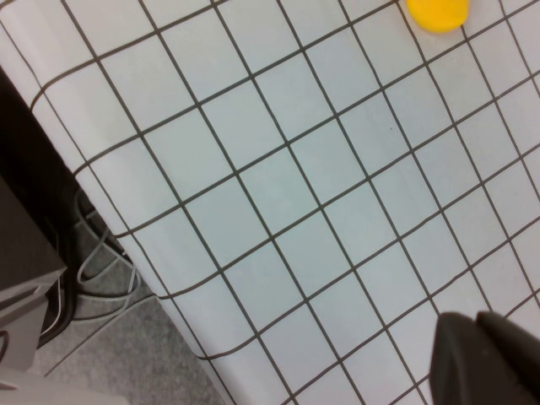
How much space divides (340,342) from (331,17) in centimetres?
22.1

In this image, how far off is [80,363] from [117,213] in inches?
21.46

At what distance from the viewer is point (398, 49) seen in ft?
1.176

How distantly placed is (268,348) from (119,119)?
174mm

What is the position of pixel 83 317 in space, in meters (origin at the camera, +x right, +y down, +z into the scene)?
(-0.266, 0.163, 0.763)

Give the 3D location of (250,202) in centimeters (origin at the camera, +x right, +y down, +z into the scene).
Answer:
(-0.8, -0.3, 32.8)

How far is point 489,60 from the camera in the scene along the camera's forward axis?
15.07 inches

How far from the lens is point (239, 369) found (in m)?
0.330

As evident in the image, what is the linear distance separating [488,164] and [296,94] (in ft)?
0.522

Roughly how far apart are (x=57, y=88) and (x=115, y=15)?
5.4 centimetres

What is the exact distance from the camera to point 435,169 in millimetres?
369

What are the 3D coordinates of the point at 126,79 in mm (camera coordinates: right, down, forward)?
(-81, -76, 303)

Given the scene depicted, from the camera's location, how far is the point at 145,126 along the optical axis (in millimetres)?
307

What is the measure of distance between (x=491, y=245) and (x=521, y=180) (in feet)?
0.182

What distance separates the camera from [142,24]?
0.305 m

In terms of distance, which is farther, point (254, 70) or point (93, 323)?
point (93, 323)

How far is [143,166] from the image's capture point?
308 millimetres

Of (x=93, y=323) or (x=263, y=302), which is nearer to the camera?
(x=263, y=302)

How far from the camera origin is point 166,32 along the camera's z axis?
309 millimetres

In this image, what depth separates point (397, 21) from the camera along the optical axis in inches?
14.12

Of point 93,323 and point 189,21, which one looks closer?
point 189,21
